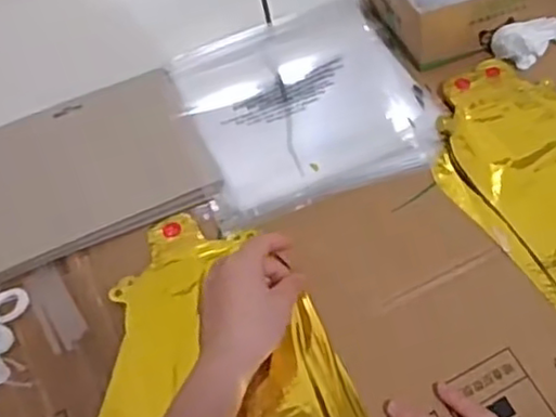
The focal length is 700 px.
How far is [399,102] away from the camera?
657mm

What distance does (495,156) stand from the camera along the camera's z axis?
612 mm

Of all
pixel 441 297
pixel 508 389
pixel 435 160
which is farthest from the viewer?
pixel 435 160

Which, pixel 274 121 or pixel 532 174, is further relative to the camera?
pixel 274 121

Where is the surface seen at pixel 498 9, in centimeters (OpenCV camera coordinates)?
(21.1, -19.3, 65.1)

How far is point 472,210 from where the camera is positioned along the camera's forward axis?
58.9cm

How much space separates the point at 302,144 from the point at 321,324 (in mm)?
180

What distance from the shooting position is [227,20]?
742 mm

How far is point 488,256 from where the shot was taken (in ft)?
1.839

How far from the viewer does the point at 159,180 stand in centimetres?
66.6

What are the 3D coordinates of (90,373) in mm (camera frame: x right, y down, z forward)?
(-134, 122, 564)

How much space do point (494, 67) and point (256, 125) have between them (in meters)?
0.242

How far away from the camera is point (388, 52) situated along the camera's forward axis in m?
0.701

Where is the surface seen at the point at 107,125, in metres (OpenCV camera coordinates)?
(-0.154, -0.078, 0.705)

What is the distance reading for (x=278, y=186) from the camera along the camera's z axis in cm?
63.1

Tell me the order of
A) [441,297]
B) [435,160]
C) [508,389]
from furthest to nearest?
[435,160] > [441,297] > [508,389]

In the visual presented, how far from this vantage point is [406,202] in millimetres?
607

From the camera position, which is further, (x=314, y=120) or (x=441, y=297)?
(x=314, y=120)

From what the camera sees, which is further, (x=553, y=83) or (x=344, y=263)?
(x=553, y=83)

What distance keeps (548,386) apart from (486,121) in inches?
10.07

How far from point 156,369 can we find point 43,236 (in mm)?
171

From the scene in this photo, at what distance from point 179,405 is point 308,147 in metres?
0.278

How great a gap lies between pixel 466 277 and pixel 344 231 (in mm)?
111
